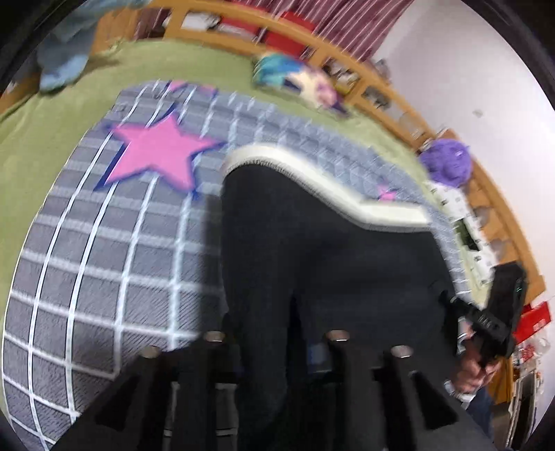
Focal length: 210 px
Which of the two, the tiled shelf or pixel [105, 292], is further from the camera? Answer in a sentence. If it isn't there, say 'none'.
none
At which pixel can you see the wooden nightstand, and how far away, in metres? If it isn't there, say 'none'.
none
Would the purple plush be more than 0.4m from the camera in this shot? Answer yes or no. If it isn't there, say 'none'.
yes
